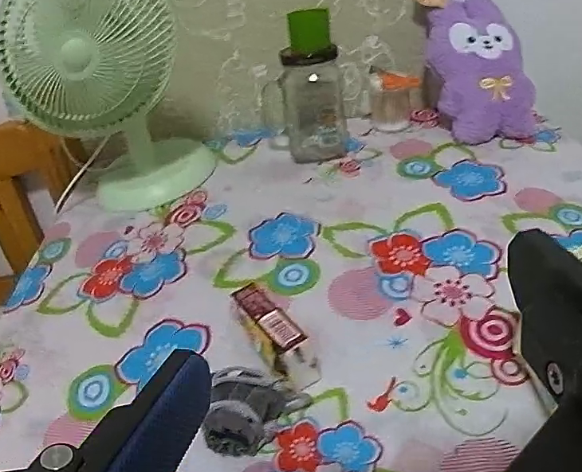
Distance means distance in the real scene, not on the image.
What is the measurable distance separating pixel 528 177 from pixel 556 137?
0.436 feet

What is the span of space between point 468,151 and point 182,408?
54.9 cm

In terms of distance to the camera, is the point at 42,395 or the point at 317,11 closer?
the point at 42,395

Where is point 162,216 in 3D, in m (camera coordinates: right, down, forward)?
(-0.152, -0.021, 0.562)

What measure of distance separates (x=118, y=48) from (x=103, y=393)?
0.32 metres

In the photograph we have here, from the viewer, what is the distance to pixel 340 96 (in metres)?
0.57

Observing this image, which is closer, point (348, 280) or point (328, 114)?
point (348, 280)

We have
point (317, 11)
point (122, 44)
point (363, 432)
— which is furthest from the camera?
point (317, 11)

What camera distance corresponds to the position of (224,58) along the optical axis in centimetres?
67.1

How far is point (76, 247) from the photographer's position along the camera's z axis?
53.9 cm

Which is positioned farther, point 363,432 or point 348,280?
point 348,280

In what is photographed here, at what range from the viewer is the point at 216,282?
1.468 feet

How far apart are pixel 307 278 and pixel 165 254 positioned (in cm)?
16.3

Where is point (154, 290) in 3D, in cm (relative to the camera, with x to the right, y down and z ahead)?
(-13.1, 5.2, 45.3)

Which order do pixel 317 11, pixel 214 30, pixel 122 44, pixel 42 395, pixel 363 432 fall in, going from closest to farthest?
pixel 363 432
pixel 42 395
pixel 122 44
pixel 317 11
pixel 214 30

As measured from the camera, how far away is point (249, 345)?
1.233 ft

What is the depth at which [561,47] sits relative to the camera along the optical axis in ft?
2.15

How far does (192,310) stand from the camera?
422 millimetres

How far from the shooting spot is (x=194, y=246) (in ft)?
1.64

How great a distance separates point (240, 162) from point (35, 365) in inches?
14.53

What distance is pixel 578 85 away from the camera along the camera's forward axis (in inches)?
27.25

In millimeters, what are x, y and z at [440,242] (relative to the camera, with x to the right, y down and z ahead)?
(137, 6, 436)

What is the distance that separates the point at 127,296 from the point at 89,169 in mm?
347
